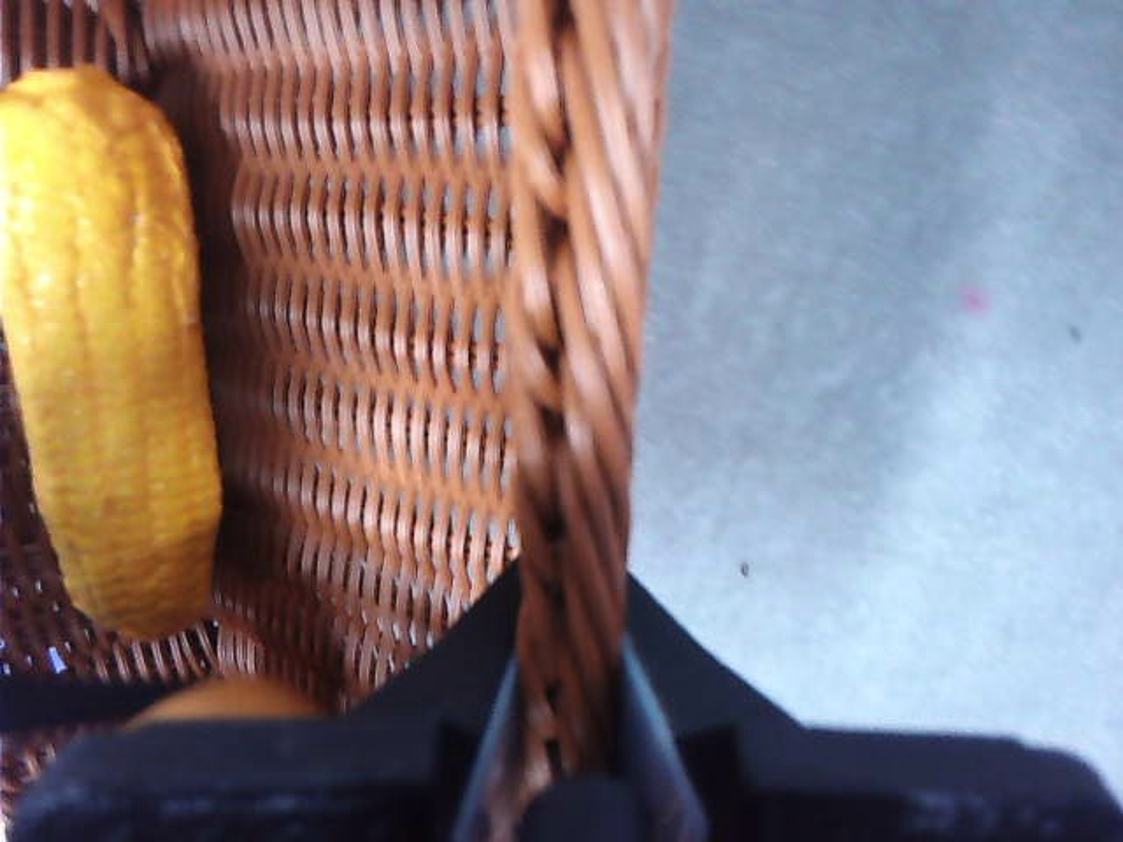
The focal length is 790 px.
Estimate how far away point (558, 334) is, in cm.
9.0
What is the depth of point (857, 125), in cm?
29.5
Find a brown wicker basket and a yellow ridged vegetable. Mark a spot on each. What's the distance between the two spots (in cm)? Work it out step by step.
Brown wicker basket: pixel (423, 174), depth ≈ 16.2 cm
Yellow ridged vegetable: pixel (99, 262), depth ≈ 17.1 cm
Difference across the image ≈ 7.3 cm
Depth difference = 17.1 − 16.2 = 0.9 cm
Distance = √(difference across the image² + depth difference²) = √(7.3² + 0.9²) = 7.4 cm
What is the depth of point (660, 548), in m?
0.328
